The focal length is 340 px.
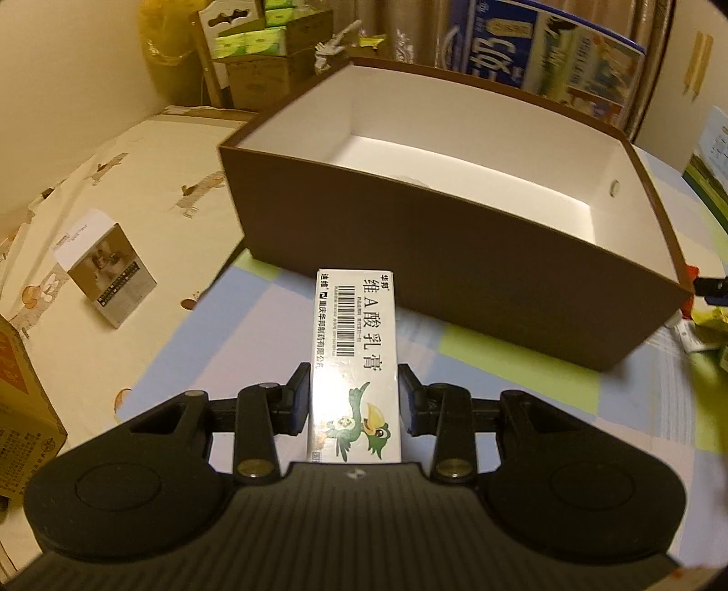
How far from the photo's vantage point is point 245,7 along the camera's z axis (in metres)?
1.005

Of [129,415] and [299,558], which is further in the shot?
[129,415]

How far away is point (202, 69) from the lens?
3.493 ft

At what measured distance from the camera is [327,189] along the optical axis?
201 mm

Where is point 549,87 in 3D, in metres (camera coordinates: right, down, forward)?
(0.264, -0.273, 0.348)

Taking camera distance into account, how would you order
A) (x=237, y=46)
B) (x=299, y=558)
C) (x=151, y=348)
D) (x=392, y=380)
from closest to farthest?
(x=299, y=558), (x=392, y=380), (x=151, y=348), (x=237, y=46)

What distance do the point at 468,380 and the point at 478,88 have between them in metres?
0.306

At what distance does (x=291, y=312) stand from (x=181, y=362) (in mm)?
99

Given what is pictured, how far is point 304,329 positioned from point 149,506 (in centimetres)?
21.4

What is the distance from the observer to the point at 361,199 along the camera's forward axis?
0.197 m

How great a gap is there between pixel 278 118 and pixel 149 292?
1.743 ft

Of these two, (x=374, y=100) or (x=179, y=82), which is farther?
(x=179, y=82)

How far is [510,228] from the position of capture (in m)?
0.169

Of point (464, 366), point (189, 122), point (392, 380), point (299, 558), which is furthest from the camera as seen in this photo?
point (189, 122)

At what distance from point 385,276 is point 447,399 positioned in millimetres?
81

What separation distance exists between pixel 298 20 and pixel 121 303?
39.25 inches

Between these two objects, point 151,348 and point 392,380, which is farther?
point 151,348

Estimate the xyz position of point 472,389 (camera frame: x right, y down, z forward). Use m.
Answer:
(0.083, 0.073, 0.225)

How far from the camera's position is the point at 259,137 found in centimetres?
24.3

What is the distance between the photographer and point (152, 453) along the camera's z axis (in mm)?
56

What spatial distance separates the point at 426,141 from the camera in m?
0.395

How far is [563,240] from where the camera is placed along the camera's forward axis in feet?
0.520

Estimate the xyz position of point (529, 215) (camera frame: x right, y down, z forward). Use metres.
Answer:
(0.195, -0.081, 0.339)
